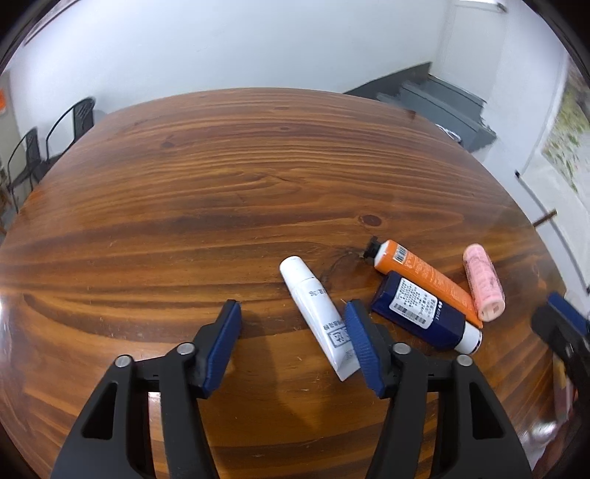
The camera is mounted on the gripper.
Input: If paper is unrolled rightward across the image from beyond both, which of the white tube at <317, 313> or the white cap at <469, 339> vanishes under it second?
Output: the white cap
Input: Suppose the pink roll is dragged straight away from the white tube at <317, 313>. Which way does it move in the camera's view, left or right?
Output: right
